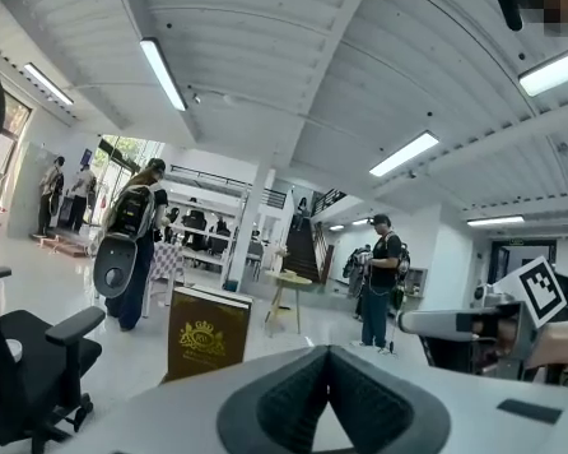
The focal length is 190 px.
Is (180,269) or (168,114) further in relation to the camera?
(168,114)

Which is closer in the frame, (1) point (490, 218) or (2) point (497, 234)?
(1) point (490, 218)

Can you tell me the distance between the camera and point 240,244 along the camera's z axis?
3.620m

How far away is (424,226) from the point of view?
347.4 cm

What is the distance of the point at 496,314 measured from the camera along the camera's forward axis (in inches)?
4.11

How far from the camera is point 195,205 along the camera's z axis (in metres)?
3.385

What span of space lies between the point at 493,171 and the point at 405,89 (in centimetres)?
194.7

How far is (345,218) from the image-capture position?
204.42 inches

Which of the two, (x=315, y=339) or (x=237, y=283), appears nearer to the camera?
(x=315, y=339)

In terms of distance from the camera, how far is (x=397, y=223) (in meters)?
4.239

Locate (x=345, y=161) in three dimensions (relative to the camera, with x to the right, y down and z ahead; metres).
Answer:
(1.078, -1.220, 3.316)

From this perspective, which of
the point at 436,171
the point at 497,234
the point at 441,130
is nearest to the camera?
the point at 441,130

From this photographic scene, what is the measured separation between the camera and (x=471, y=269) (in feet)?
10.313

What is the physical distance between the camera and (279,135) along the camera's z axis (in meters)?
3.177

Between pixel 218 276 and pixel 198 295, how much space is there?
11.658ft

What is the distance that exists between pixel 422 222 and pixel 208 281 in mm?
4482

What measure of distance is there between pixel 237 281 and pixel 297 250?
9.048ft

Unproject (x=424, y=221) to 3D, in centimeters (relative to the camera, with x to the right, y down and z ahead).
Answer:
(304.3, -20.7, 349.8)

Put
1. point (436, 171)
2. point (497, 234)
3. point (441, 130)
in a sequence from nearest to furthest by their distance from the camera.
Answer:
1. point (441, 130)
2. point (436, 171)
3. point (497, 234)

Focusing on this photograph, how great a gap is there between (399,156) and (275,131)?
1.973m

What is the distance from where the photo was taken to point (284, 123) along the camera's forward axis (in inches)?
110.70

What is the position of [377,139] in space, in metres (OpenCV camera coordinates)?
(1.274, -1.293, 2.443)

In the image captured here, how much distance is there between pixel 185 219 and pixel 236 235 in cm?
106.4
